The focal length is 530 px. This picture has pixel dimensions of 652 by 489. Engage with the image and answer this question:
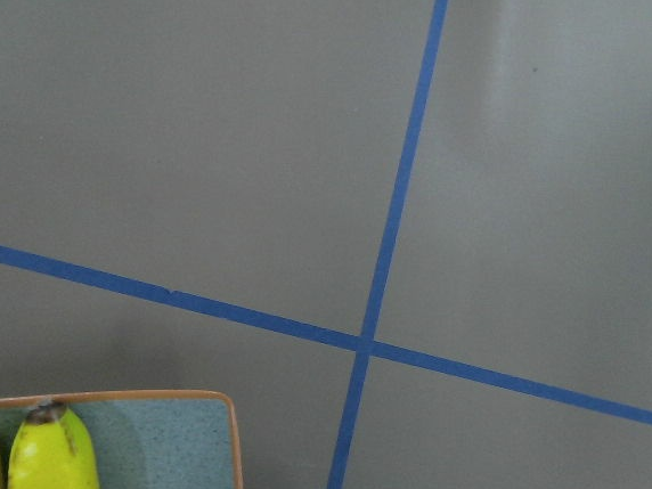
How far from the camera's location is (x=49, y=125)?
1.124 feet

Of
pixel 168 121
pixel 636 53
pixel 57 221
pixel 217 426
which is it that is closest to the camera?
pixel 217 426

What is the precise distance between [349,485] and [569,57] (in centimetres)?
40.5

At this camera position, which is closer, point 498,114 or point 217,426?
point 217,426

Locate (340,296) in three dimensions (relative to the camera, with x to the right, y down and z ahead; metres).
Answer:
(0.010, 0.038, 0.379)

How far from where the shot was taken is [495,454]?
0.393 m

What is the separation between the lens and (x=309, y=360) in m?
0.365

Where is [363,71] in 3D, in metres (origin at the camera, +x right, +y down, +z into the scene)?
(0.029, -0.134, 0.414)

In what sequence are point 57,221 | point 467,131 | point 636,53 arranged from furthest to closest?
point 636,53 → point 467,131 → point 57,221

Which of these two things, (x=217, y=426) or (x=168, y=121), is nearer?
(x=217, y=426)

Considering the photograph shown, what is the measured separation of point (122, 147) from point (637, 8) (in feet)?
1.608

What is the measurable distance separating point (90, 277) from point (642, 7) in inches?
21.57

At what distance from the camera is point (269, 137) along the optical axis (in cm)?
38.3

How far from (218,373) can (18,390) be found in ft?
0.384

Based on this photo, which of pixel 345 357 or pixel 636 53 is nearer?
pixel 345 357

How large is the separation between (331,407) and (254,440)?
56mm

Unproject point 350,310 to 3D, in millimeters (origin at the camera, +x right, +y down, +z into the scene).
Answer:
(18, 48, 379)

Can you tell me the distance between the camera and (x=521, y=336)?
1.363 ft

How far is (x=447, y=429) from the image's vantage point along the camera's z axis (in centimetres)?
38.5

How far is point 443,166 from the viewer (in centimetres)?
42.0

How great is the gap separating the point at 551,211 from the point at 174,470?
13.70 inches

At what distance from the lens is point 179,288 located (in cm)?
34.9

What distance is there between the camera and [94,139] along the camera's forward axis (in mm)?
349
